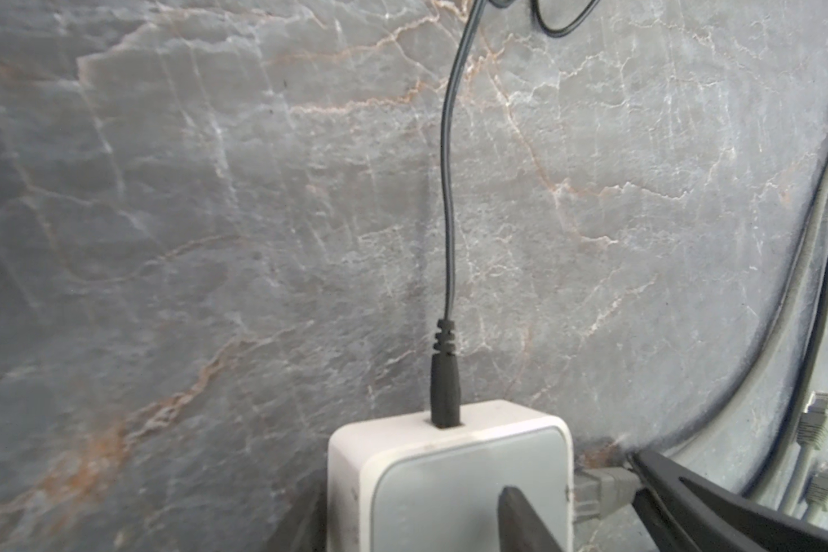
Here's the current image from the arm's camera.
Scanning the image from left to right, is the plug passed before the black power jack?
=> no
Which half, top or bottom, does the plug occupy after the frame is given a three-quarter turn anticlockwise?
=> bottom
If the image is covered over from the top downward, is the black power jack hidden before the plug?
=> yes
